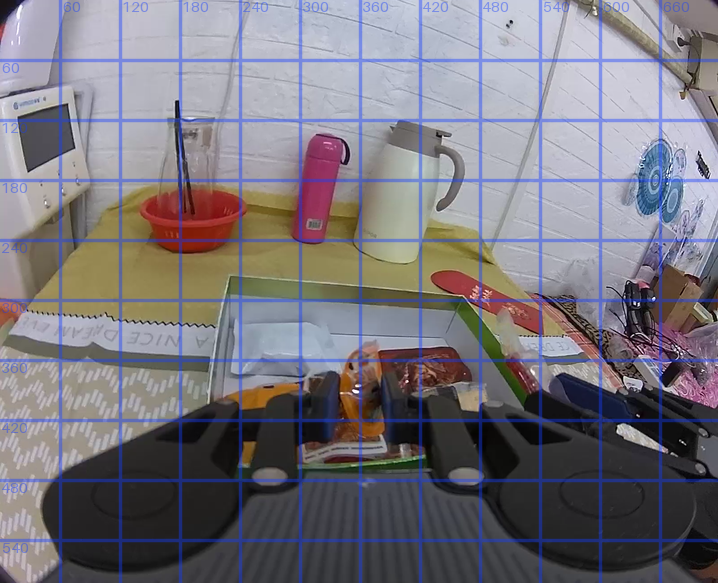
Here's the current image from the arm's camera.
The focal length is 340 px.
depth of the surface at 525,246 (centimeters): 84.8
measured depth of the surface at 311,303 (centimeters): 35.7
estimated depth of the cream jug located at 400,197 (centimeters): 56.9
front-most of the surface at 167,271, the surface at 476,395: surface at 476,395
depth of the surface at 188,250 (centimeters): 46.0
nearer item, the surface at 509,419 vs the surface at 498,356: surface at 509,419
